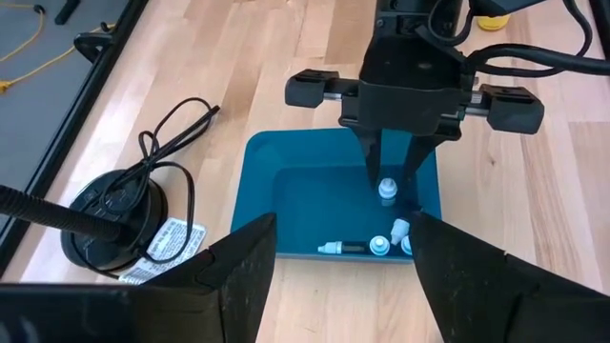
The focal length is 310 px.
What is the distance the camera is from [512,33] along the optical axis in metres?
0.393

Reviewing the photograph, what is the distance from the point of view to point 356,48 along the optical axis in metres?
0.439

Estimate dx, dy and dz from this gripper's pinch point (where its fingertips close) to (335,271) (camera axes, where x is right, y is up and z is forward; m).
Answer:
(0.018, -0.079, 0.205)

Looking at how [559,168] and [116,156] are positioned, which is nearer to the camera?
[559,168]

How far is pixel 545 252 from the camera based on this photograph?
0.282 meters

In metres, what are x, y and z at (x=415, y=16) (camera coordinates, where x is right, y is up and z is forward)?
(0.068, 0.100, 0.194)

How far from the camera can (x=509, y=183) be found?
315 mm

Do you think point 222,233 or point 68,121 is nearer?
point 222,233

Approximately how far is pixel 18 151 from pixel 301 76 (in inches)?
95.35

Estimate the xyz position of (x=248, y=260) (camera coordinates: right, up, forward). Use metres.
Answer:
(-0.016, -0.022, 0.080)

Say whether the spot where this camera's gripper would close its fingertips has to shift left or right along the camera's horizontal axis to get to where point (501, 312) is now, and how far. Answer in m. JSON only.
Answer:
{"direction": "right", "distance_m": 0.031}

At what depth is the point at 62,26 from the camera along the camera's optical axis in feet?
8.037

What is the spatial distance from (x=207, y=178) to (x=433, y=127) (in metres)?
0.300

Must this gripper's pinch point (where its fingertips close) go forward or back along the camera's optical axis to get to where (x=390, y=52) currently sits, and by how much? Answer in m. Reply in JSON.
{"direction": "forward", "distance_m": 0.081}

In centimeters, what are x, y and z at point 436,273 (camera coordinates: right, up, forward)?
(3.7, -2.9, 8.9)

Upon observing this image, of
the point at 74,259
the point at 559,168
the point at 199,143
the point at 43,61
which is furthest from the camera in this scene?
the point at 43,61

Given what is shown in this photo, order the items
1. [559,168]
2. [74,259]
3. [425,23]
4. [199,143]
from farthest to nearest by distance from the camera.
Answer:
[199,143]
[74,259]
[559,168]
[425,23]

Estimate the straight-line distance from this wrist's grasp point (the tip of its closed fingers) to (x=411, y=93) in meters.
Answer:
0.098

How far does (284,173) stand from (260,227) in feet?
0.918

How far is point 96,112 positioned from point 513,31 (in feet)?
2.059

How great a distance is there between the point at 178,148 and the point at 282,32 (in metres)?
0.242

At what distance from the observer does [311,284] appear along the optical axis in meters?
0.314

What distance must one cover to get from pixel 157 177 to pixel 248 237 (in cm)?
37.7

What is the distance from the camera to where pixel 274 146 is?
34.2 cm

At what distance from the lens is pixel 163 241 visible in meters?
0.361

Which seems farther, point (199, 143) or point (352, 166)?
point (199, 143)

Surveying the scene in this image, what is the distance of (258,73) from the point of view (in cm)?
45.9
